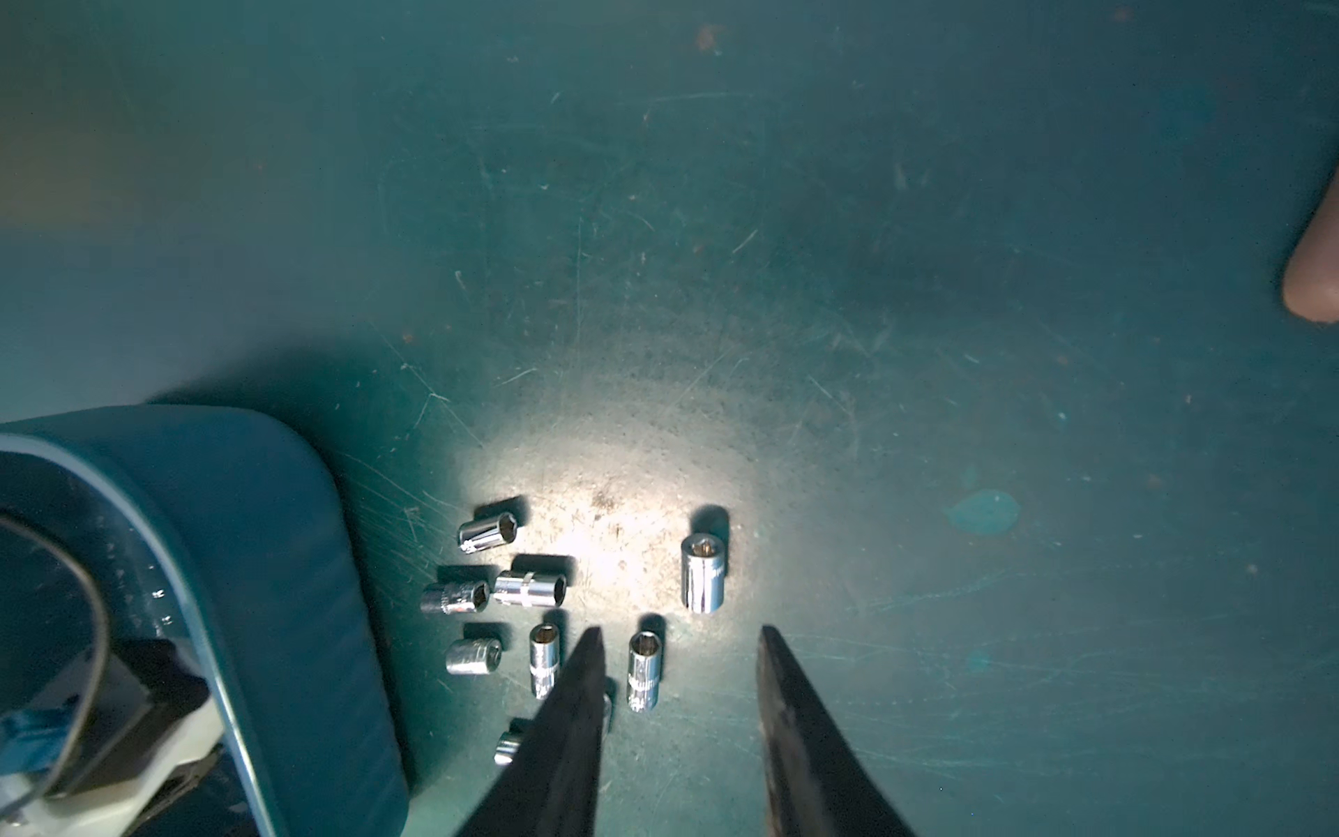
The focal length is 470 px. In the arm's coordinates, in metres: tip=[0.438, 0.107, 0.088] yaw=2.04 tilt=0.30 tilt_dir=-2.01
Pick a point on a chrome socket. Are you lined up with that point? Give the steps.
Chrome socket: at (704, 550)
Going straight down, the gripper lands at: (710, 503)
Error right in the picture ~ -0.002 m
Error up in the picture ~ -0.015 m
Picture right, in the arm's axes = (cos(yaw), sin(yaw)) = (cos(2.04), sin(2.04)) = (-0.452, 0.892)
Picture up, in the arm's axes = (-sin(yaw), cos(yaw)) = (-0.892, -0.452)
Move = error right * picture right + error up * picture up = -0.002 * (-0.452, 0.892) + (-0.015) * (-0.892, -0.452) = (0.014, 0.005) m
New position = tip + move = (0.438, 0.107) + (0.014, 0.005) = (0.452, 0.112) m
Length of the move = sqrt(0.014**2 + 0.005**2) = 0.015 m
Lined up (within 0.02 m)? 0.015 < 0.02, so yes
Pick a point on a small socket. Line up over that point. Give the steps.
Small socket: at (485, 533)
Going straight down, the gripper lands at: (710, 503)
Error right in the picture ~ -0.085 m
Error up in the picture ~ -0.015 m
Picture right, in the arm's axes = (cos(yaw), sin(yaw)) = (cos(2.04), sin(2.04)) = (-0.452, 0.892)
Picture up, in the arm's axes = (-sin(yaw), cos(yaw)) = (-0.892, -0.452)
Move = error right * picture right + error up * picture up = -0.085 * (-0.452, 0.892) + (-0.015) * (-0.892, -0.452) = (0.052, -0.069) m
New position = tip + move = (0.438, 0.107) + (0.052, -0.069) = (0.490, 0.038) m
Length of the move = sqrt(0.052**2 + (-0.069)**2) = 0.086 m
Already lined up (within 0.02 m)? 0.086 >= 0.02, so no
